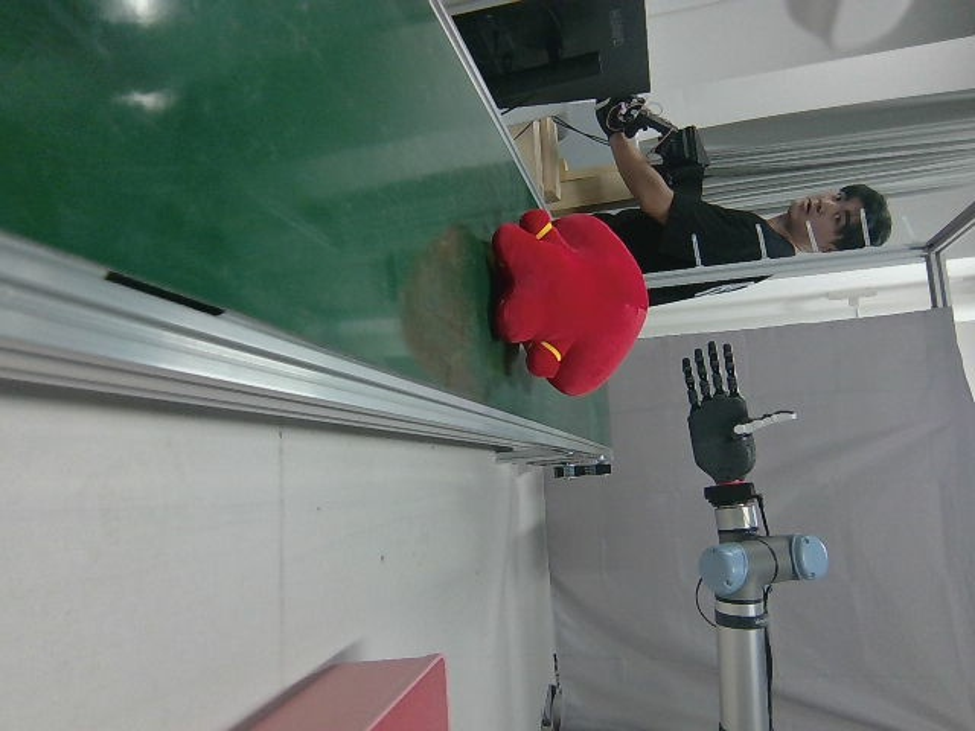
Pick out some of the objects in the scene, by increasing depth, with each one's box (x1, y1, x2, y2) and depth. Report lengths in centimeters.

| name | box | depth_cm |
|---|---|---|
| pink box | [245, 655, 449, 731] | 55.7 |
| red plush toy | [494, 210, 649, 396] | 56.2 |
| black monitor | [454, 0, 651, 108] | 122.7 |

